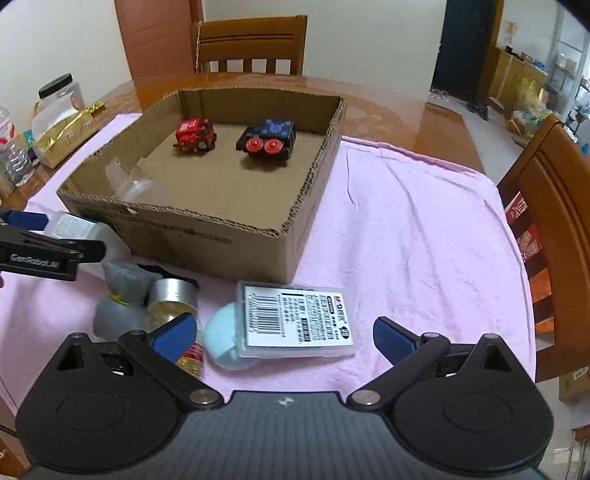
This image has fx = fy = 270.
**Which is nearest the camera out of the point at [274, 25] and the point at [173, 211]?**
the point at [173, 211]

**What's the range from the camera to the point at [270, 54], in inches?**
27 in

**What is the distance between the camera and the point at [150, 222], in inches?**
7 in

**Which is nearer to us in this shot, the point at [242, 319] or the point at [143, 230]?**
the point at [242, 319]

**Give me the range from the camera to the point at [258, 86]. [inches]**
20 in

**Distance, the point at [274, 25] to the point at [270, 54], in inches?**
4 in

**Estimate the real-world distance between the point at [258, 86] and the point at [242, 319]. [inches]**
20 in

